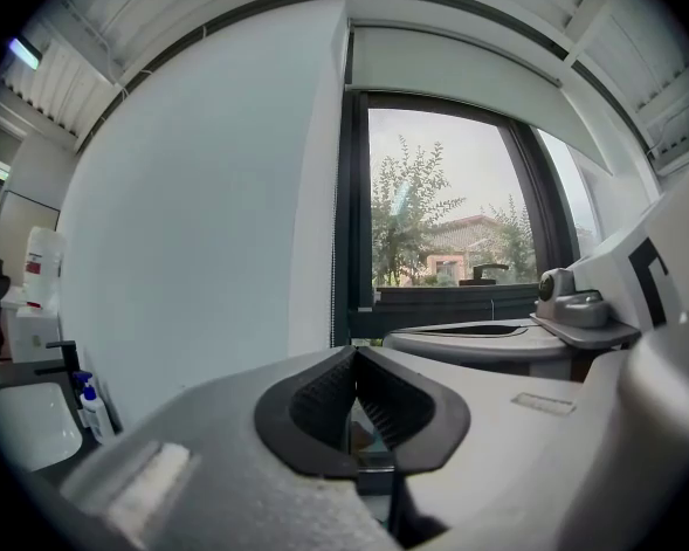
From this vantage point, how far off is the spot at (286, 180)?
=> 16.3 centimeters from the camera.
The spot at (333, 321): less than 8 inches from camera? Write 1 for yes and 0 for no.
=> 0
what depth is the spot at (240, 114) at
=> Maybe 18.1 centimeters.
